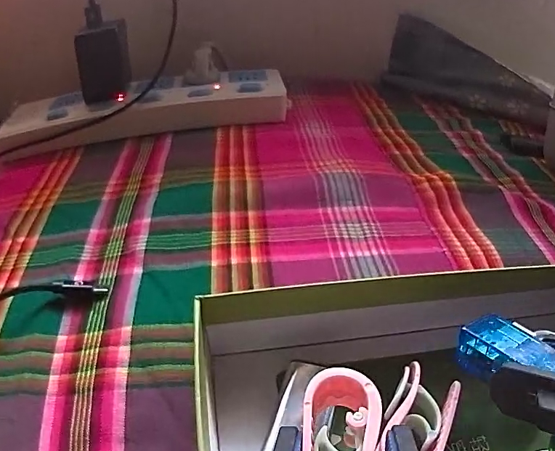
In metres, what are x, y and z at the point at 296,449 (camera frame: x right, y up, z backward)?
(0.004, -0.056, -0.102)

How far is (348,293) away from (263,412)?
0.06 metres

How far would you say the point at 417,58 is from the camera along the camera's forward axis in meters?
0.44

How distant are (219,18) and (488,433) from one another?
0.42 m

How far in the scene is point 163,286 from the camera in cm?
21.3

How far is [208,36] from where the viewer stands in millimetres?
424

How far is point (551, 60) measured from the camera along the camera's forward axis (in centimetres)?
44.0

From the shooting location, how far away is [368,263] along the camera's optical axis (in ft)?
0.75

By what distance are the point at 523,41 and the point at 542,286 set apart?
1.261 feet

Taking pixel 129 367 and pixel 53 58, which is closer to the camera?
pixel 129 367

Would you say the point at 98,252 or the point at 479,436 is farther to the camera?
the point at 98,252

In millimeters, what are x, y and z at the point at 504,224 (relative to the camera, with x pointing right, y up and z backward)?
(144, 6, -263)

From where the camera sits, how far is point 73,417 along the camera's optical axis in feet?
0.51

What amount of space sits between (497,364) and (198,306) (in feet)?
0.35

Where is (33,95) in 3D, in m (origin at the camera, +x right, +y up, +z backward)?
(-0.266, 0.154, -0.425)

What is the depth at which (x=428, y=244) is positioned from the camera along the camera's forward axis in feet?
0.80

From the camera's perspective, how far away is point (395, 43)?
0.44 m

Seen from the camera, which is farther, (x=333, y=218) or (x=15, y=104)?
(x=15, y=104)

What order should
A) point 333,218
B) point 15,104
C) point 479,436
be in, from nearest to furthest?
1. point 479,436
2. point 333,218
3. point 15,104

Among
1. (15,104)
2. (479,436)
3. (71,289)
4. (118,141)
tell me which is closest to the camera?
(479,436)

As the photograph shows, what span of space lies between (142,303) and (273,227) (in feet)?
0.28

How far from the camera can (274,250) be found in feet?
0.77

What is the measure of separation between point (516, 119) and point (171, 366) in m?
0.41
